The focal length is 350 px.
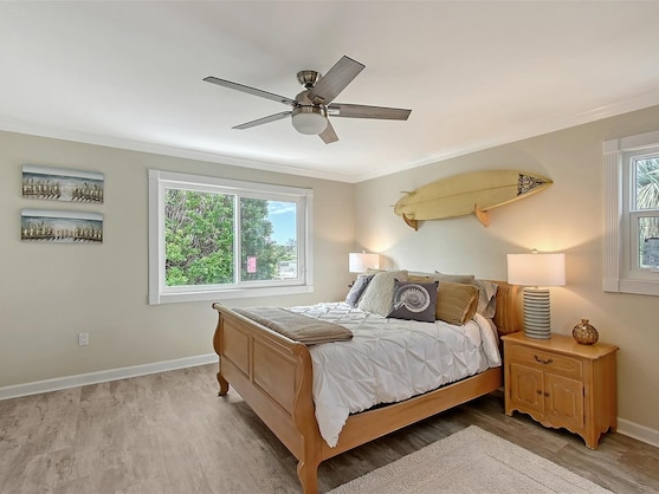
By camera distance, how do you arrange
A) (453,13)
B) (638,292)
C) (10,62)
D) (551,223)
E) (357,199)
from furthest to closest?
1. (357,199)
2. (551,223)
3. (638,292)
4. (10,62)
5. (453,13)

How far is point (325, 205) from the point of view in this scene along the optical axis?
203 inches

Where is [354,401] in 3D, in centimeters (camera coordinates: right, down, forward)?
(15, 93, 210)

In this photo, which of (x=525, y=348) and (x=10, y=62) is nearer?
(x=10, y=62)

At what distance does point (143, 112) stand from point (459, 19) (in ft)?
8.19

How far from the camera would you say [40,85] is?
2444 millimetres

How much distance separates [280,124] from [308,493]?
2798mm

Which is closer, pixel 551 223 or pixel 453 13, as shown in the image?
pixel 453 13

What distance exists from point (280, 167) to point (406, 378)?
3246 millimetres

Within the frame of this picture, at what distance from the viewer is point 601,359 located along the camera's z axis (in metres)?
2.49

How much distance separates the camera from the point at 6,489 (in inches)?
77.1

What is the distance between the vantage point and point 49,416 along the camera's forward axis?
9.21 feet

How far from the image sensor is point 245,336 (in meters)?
2.77

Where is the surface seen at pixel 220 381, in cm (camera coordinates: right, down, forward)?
(-102, 126, 325)

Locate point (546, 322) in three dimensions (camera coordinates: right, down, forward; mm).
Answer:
(1775, 617, 2853)

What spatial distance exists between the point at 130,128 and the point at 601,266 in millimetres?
4261

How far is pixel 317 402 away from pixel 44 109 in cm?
317

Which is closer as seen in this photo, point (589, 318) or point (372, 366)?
point (372, 366)

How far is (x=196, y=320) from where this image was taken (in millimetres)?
4122

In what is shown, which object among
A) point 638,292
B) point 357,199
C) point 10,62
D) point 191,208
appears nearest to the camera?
point 10,62

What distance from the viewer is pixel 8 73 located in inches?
89.6

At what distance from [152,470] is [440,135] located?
11.7 ft

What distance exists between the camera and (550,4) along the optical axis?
1.63 meters
